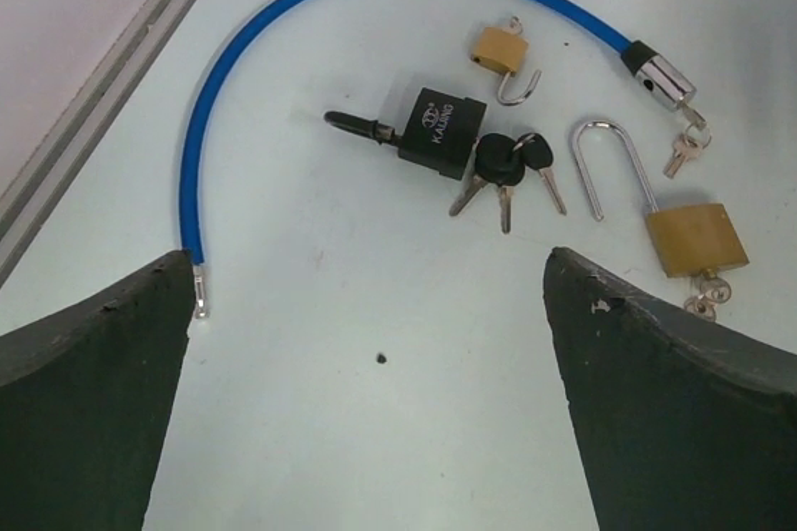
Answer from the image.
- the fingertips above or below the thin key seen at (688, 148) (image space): Below
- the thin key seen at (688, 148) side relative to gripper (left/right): Right
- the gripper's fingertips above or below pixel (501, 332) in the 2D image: Above
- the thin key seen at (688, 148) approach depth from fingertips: 23.4 centimeters
